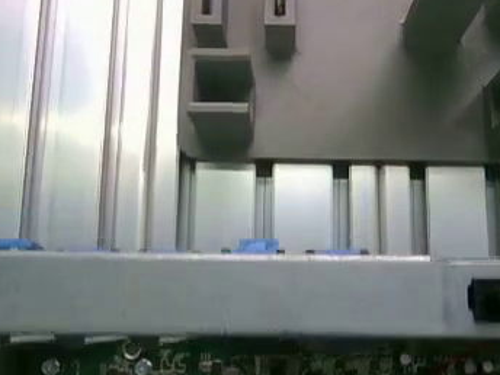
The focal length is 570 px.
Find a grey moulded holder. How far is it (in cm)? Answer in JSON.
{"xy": [220, 109], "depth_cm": 26.0}
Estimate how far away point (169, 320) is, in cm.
11.6
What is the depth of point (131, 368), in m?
0.260
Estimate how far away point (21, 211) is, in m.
0.292
